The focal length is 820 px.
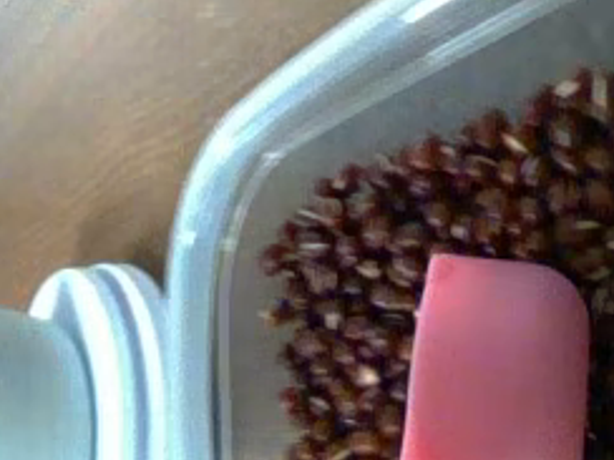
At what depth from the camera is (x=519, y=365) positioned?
4.77 inches

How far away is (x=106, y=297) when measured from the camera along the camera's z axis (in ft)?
1.145

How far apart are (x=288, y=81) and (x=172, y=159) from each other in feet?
0.777

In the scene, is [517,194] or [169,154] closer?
[517,194]

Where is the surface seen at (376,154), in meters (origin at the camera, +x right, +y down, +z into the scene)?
(0.015, -0.015, 0.171)

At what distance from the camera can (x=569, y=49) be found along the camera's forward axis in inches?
5.11

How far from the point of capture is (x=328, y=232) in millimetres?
182

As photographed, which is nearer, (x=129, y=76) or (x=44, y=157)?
(x=129, y=76)

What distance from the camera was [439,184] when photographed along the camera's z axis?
0.530 feet

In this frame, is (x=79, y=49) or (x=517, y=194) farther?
(x=79, y=49)

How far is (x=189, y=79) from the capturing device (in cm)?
38.4

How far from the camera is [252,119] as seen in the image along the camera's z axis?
17.3cm

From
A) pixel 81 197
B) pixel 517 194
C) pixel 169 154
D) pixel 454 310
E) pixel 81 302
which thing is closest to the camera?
pixel 454 310

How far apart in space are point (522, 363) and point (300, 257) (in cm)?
7.5

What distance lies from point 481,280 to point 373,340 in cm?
4.5

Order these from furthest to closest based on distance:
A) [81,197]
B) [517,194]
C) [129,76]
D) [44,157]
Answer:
[44,157], [81,197], [129,76], [517,194]

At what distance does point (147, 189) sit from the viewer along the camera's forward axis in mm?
413

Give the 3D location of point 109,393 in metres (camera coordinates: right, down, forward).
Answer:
(-0.076, 0.064, 0.324)

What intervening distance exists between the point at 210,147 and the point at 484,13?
0.076m

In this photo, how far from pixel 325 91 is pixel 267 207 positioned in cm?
3.9

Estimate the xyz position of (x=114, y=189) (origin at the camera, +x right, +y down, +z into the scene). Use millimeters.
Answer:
(-100, -20, 450)

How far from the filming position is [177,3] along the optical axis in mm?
406

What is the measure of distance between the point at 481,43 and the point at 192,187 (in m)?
0.079
